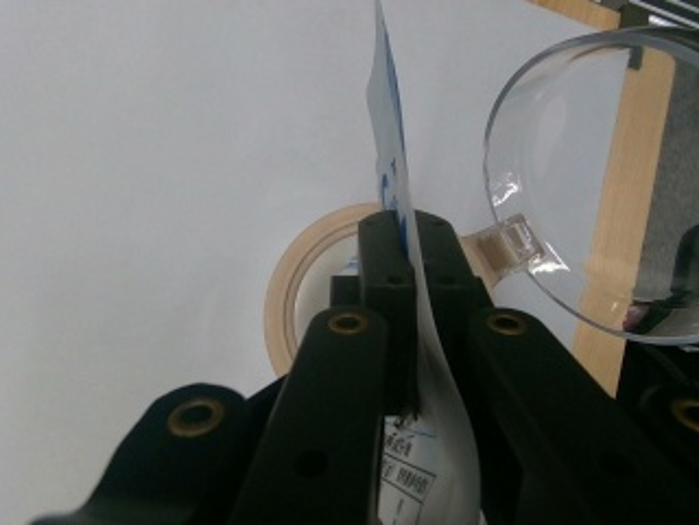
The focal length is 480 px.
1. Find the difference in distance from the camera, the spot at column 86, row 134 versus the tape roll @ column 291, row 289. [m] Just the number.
0.093
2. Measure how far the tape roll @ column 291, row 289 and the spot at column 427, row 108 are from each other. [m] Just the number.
0.168
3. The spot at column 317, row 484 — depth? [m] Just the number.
0.050
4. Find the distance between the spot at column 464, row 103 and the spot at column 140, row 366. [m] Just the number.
0.228
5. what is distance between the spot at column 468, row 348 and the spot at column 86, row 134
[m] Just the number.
0.247
